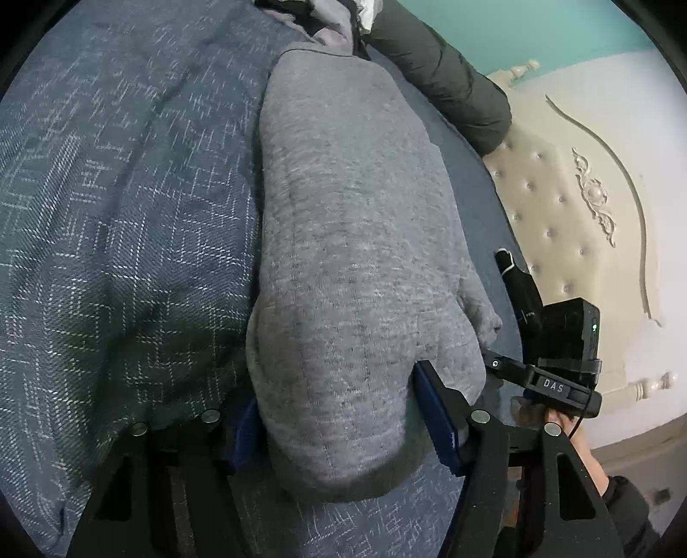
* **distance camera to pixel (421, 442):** 10.5 cm
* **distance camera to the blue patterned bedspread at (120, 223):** 7.6 cm
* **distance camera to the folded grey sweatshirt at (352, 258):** 10.1 cm
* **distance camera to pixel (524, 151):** 72.0 cm
